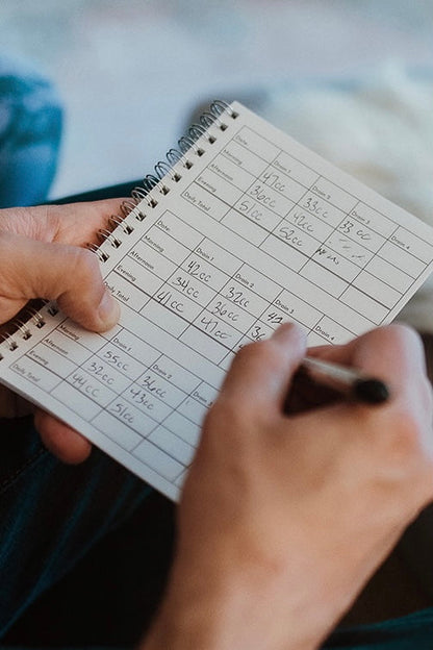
the surface at column 222, row 527 vs the surface at column 387, row 250 nearer: the surface at column 222, row 527
the surface at column 101, row 402/the black pen at column 347, row 380 closer to camera: the black pen at column 347, row 380
depth at the surface at column 271, row 479: 20.1 in
3D distance between the surface at column 101, row 402 and the black pen at column 347, row 380: 6.7 in
direct distance the surface at column 271, row 479–the surface at column 222, row 527: 1.1 in
